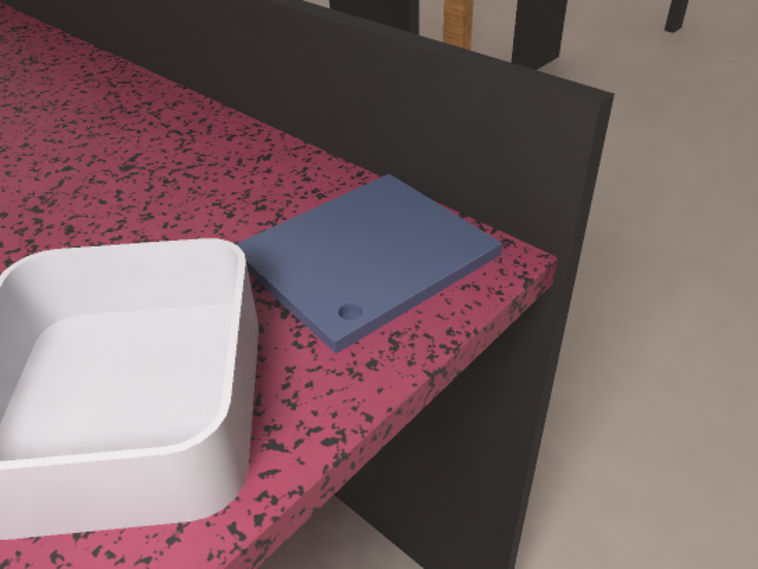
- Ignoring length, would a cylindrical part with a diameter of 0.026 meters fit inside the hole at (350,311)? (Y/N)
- N
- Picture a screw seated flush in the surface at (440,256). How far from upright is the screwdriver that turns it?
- 0 deg
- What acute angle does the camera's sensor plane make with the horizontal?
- 49 deg
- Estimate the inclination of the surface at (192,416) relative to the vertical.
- 90 deg
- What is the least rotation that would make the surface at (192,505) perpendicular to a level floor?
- 0 deg
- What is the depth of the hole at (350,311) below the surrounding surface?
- 0.009 meters
